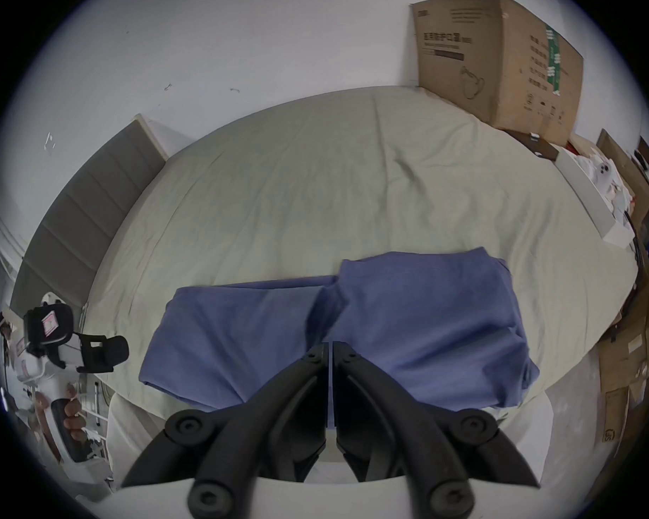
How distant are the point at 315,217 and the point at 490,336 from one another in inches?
10.18

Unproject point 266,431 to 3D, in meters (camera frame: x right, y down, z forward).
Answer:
(-0.017, 0.048, 0.041)

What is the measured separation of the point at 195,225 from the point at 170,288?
0.139 m

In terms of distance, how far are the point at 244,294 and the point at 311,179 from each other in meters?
0.222

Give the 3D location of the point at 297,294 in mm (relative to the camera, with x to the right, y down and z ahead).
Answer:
(-30, 38, 212)

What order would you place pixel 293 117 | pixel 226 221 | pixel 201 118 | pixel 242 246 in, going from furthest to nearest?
pixel 201 118 → pixel 293 117 → pixel 226 221 → pixel 242 246

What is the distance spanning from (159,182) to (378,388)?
1009 mm

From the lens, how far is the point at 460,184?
261 mm

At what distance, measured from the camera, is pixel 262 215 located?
1.004ft

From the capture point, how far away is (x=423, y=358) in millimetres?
145

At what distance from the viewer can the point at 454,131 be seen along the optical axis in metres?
0.362

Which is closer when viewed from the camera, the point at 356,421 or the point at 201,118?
the point at 356,421

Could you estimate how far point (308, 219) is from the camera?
0.278m

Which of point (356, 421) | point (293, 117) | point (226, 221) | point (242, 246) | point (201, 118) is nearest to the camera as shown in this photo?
point (356, 421)

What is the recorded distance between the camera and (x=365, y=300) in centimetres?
19.2

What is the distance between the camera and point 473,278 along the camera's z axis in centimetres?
16.9

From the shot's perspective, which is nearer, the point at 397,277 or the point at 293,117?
the point at 397,277

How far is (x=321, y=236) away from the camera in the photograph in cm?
25.8

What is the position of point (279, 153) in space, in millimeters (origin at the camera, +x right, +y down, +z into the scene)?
(-106, -247, 420)

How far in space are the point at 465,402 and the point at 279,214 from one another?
1.085ft

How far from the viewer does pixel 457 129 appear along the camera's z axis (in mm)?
366

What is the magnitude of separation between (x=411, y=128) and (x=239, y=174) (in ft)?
1.390

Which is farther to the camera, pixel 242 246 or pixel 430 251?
pixel 242 246
